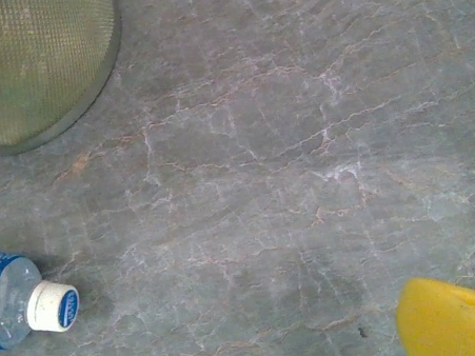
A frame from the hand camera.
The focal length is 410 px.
Is the bottle positioned on the left of my jaws? Answer in JSON.
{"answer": true}

To be horizontally centred in the wrist-camera photo, does the blue label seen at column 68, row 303 need to move right or left? Answer in JSON.
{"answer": "right"}

Would a 5.3 centimetres advance along the gripper axis leave the fingertips short of the level of the blue label? Answer in JSON.
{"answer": true}

